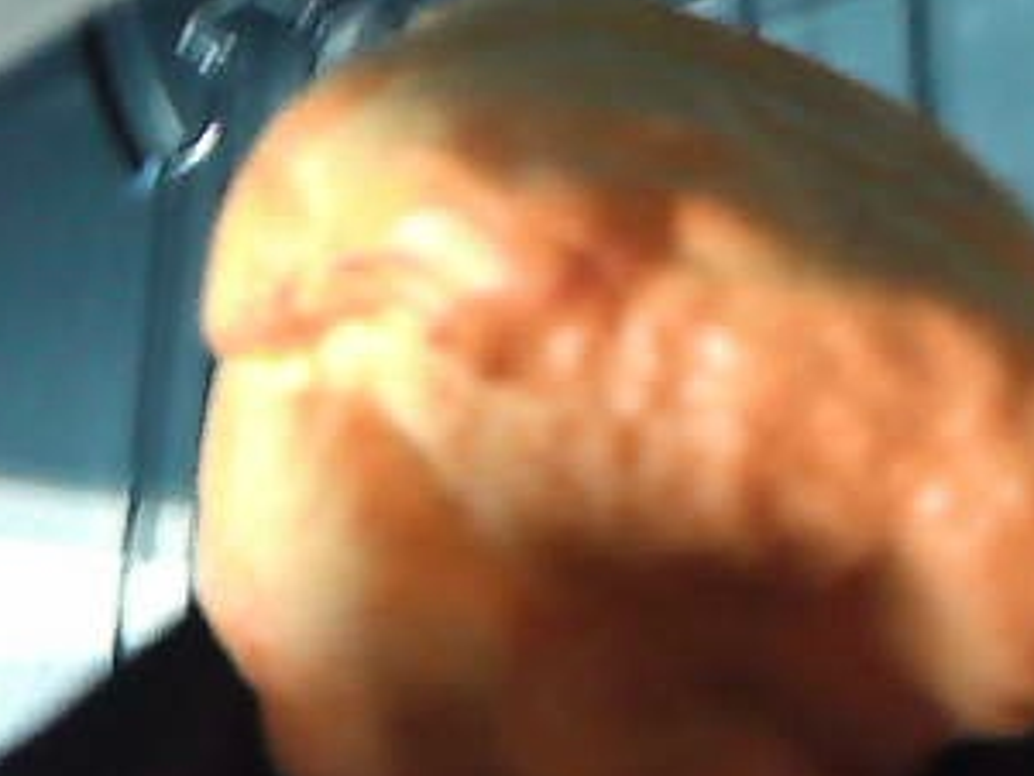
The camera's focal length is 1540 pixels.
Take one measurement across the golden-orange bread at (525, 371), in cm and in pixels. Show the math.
Actual span ≈ 4.8 cm
Endpoints: (268, 129), (929, 750)
Span in pixels = sqrt((929 - 268)^2 + (750 - 129)^2) = 907 px
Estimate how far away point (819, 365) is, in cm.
7.4
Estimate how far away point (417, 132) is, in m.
0.081
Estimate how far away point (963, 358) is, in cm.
7.5
